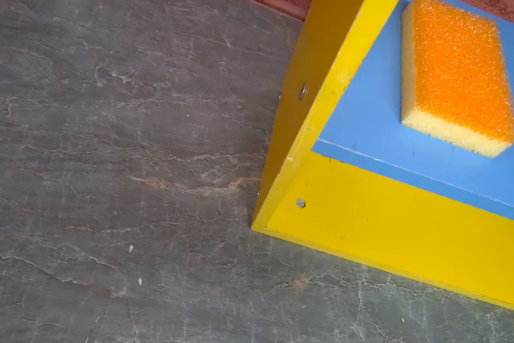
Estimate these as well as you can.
range to the orange-topped sponge - 22.1 centimetres
the orange-topped sponge span across - 7.4 centimetres
